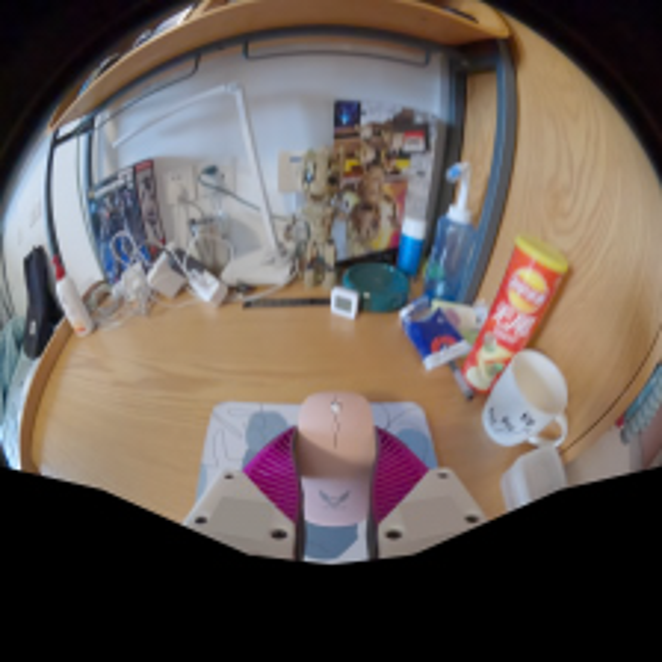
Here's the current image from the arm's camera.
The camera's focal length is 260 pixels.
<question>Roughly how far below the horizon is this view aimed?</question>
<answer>43°</answer>
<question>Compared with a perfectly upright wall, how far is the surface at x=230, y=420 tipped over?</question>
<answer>90°</answer>
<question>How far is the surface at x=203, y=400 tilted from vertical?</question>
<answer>90°</answer>
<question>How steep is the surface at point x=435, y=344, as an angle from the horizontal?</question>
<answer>12°</answer>
